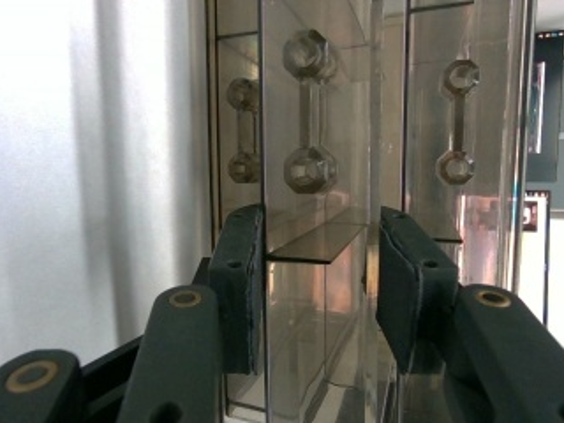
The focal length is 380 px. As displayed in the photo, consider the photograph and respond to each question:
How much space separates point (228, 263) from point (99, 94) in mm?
58

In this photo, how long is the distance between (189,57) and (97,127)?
49 mm

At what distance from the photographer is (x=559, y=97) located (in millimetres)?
1837

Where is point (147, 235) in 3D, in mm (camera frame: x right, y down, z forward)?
(-40, 7, 115)

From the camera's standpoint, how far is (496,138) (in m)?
0.112

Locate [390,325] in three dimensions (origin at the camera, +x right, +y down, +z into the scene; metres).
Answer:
(0.024, 0.025, 0.085)

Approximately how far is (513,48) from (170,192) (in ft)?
0.363

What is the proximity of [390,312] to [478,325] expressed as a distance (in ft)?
0.082

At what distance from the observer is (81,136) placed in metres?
0.092

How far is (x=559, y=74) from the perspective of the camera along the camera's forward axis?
5.977 ft

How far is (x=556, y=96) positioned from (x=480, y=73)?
220.7 centimetres

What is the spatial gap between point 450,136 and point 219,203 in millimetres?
82

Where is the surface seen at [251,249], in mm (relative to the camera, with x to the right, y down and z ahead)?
(-6, 8, 80)

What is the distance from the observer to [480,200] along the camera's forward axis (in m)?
0.115

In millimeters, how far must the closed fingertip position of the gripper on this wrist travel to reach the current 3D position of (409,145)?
42

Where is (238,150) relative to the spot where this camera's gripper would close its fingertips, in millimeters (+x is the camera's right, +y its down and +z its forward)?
(-24, -27, 19)

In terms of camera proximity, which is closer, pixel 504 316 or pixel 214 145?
pixel 504 316

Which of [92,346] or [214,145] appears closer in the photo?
[92,346]

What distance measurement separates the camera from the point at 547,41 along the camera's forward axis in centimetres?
181.1

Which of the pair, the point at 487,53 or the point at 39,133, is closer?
the point at 39,133

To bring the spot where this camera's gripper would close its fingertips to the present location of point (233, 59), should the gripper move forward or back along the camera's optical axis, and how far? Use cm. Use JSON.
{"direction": "forward", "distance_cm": 2.3}

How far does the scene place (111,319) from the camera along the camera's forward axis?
10.3 cm

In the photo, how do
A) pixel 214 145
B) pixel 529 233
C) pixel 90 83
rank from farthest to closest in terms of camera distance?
pixel 529 233 > pixel 214 145 > pixel 90 83

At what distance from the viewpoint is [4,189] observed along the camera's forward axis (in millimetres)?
76

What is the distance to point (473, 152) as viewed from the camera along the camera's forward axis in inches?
4.50

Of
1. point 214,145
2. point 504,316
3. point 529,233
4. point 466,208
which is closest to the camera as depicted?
point 504,316

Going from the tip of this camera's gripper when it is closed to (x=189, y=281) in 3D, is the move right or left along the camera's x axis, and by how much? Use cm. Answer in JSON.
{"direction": "left", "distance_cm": 4.1}
